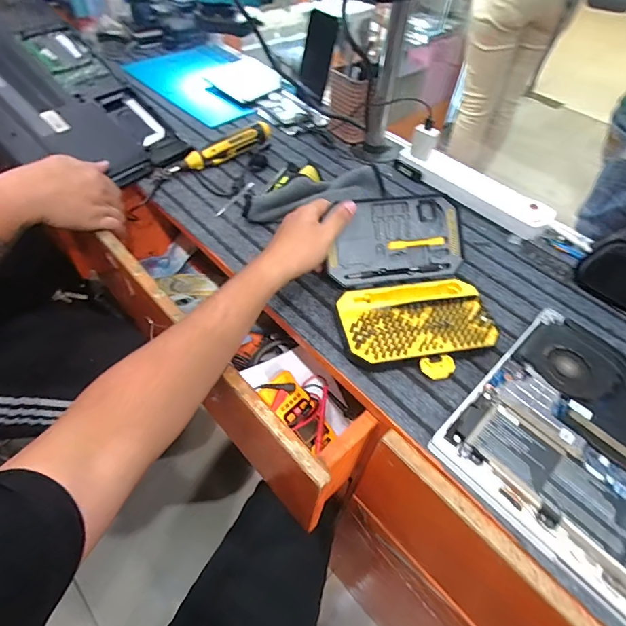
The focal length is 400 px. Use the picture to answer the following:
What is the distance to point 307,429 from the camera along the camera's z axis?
53.4 centimetres

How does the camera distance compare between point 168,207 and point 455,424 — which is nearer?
point 455,424

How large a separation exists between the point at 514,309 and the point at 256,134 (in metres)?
0.504

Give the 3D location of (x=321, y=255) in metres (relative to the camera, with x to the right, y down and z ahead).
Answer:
(0.010, -0.065, 0.454)

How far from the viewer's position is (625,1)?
126.4 centimetres

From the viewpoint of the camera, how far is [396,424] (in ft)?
1.366

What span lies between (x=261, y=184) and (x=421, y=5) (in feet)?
5.537

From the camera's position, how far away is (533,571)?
0.341 metres

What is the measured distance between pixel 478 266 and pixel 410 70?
5.111 ft

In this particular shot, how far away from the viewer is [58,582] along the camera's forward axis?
0.812 ft

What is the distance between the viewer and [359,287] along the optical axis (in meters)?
0.498

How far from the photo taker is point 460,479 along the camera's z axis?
38.1 centimetres

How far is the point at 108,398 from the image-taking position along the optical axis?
32.4cm

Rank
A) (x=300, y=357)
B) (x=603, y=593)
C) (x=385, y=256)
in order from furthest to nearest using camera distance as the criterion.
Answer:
(x=300, y=357)
(x=385, y=256)
(x=603, y=593)

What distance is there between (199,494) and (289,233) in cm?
89.7

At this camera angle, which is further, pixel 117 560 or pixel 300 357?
pixel 117 560

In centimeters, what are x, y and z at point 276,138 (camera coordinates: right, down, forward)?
(-6.5, -31.4, 72.0)

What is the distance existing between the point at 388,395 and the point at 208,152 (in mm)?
492

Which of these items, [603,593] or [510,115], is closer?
[603,593]

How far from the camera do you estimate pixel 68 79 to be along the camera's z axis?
2.153 feet

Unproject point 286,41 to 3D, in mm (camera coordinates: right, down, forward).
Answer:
(-81, -823, 1212)

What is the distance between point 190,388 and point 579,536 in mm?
360

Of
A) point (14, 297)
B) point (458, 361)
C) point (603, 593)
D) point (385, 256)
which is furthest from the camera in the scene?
point (14, 297)
